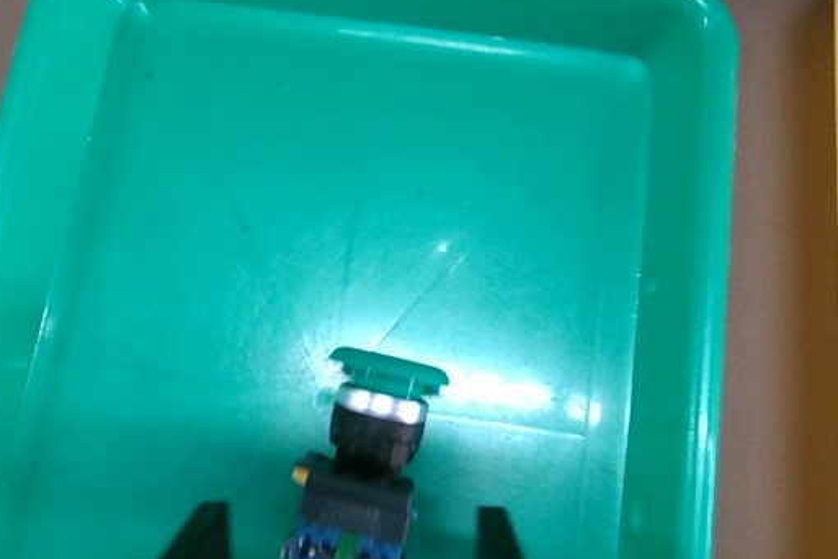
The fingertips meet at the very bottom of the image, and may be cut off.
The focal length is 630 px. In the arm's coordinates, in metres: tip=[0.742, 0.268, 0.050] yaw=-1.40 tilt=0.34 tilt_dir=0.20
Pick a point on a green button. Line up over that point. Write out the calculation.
Green button: pixel (369, 435)
Going straight down, the gripper lands at: (361, 526)
Offset right in the image ≈ 0.003 m
Offset up in the image ≈ 0.027 m
Image right, in the arm's axes = (cos(yaw), sin(yaw)) = (cos(-1.40), sin(-1.40)) = (0.170, -0.985)
Image up, in the arm's axes = (-sin(yaw), cos(yaw)) = (0.985, 0.170)
Move = offset right × image right + offset up × image up = 0.003 × (0.170, -0.985) + 0.027 × (0.985, 0.170) = (0.027, 0.002) m
New position = tip + move = (0.742, 0.268) + (0.027, 0.002) = (0.769, 0.270) m
Length of the move = √(0.027² + 0.002²) = 0.027 m
Already lined up (within 0.02 m)? 0.027 ≥ 0.02, so no
